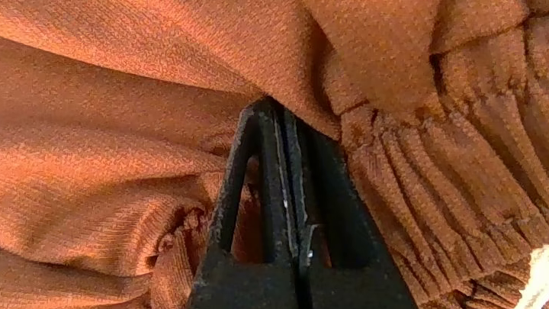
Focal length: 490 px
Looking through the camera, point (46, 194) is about 13.0 cm away.
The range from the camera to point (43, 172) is 12.7 cm.
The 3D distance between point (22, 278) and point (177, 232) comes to 4.7 cm.
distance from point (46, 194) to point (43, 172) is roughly 0.7 cm
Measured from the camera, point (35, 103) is 12.9 cm away.
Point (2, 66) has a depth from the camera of 12.7 cm.
